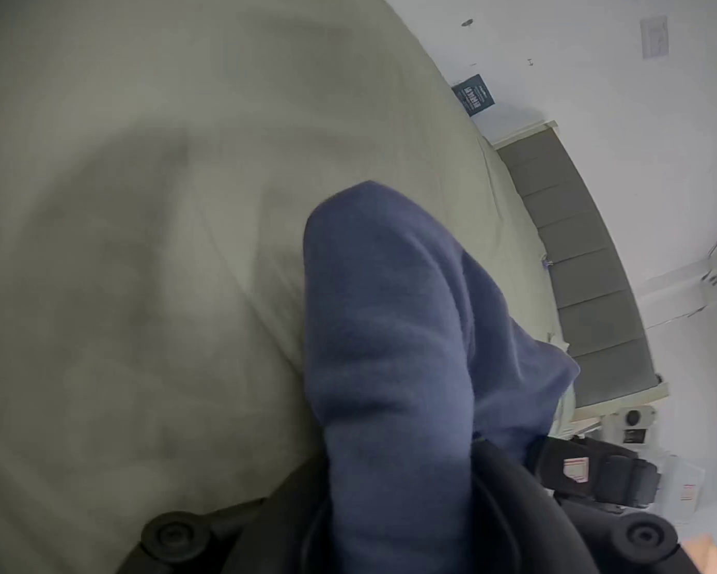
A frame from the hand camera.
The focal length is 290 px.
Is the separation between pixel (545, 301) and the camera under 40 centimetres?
no
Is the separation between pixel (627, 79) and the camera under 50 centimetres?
no
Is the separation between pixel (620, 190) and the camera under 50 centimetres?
no
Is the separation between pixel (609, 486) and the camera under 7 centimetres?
no
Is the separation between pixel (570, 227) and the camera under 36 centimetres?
no
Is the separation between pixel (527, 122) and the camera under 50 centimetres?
no
